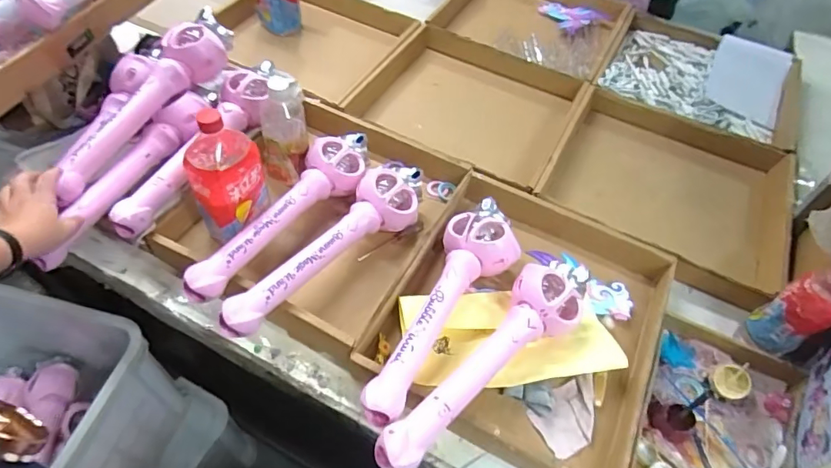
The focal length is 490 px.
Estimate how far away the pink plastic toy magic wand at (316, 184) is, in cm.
71.9
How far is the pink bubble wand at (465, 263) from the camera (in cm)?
66.6
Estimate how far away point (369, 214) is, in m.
0.662
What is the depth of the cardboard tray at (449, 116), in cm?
98.4
